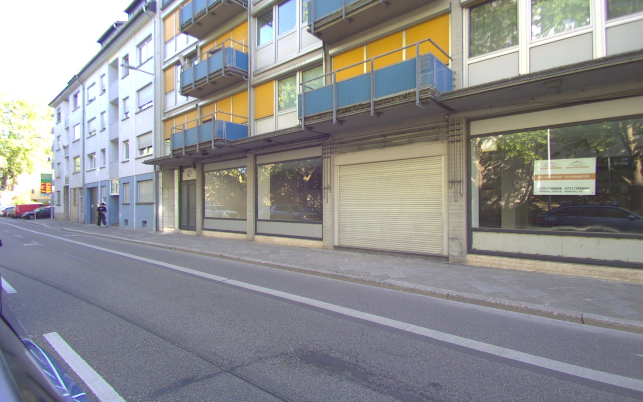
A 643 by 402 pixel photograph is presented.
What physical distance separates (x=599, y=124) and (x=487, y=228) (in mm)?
2865

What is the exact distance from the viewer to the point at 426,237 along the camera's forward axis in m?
8.50

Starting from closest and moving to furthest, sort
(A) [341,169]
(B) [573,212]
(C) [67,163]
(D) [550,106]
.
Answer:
(D) [550,106]
(A) [341,169]
(B) [573,212]
(C) [67,163]

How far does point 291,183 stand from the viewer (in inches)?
794

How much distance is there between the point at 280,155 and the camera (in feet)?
39.9

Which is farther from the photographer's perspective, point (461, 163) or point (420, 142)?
point (420, 142)

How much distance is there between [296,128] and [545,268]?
23.6ft

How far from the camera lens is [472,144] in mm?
7842

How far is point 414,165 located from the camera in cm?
873

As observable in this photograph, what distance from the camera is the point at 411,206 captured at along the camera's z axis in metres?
8.80

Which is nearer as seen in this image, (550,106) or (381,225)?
(550,106)

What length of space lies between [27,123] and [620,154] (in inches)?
4086

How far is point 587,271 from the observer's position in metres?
6.35

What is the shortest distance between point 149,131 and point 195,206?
6594 millimetres

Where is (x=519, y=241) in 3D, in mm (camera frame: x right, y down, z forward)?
(4339, 854, 7138)

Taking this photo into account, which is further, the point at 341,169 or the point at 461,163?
the point at 341,169

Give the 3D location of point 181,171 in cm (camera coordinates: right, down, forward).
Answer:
(-691, -143, 1715)

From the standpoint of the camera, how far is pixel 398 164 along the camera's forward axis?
906cm

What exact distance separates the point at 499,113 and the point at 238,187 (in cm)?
1290

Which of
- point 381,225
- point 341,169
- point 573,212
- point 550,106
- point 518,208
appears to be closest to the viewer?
point 550,106

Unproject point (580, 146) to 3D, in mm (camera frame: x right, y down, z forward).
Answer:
(9046, -1767, 11436)

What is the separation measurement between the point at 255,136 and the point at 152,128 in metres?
10.9

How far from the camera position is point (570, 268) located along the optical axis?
21.5 feet
